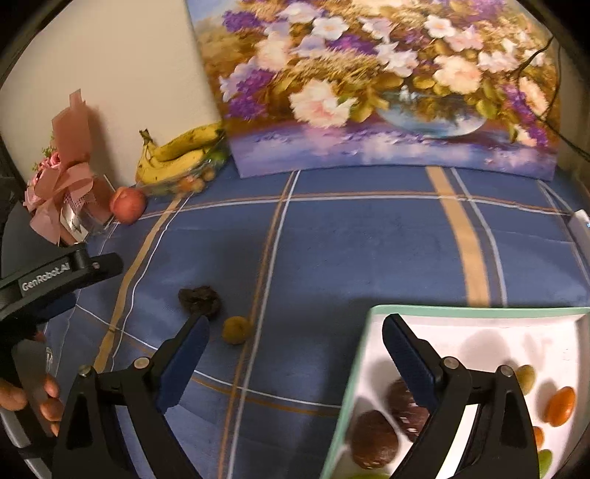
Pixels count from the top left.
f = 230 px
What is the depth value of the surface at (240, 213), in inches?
Roughly 11.5 inches.
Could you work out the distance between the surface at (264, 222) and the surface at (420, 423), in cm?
About 25.4 centimeters.
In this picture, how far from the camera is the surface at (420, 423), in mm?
Maybe 96 millimeters.
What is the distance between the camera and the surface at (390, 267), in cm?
The depth is 19.3 centimeters.
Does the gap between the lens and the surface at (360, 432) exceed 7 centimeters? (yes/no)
Yes.
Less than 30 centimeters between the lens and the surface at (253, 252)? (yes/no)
Yes.
